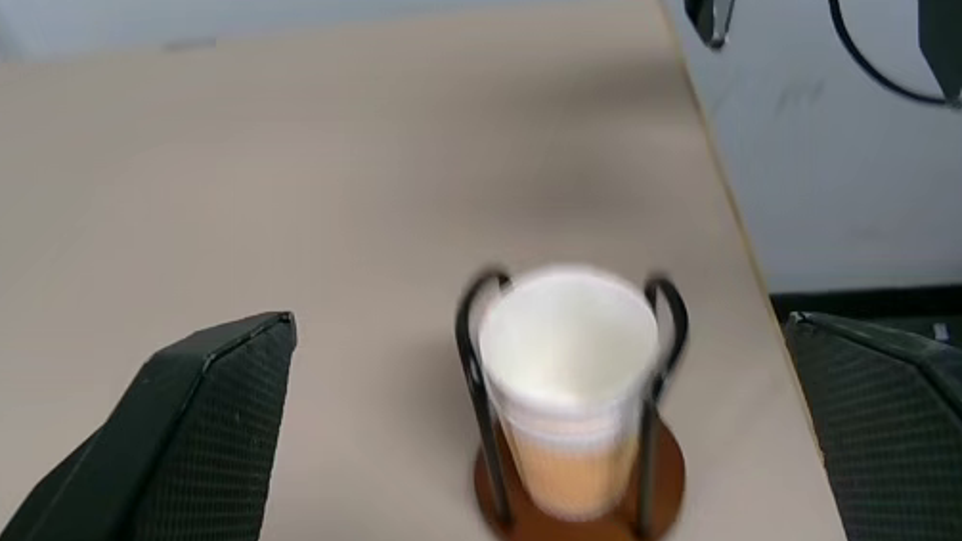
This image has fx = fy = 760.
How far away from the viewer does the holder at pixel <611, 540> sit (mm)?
346

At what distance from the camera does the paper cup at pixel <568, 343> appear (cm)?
31

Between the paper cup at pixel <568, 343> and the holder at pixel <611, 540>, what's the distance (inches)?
4

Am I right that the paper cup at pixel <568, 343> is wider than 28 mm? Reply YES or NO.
YES

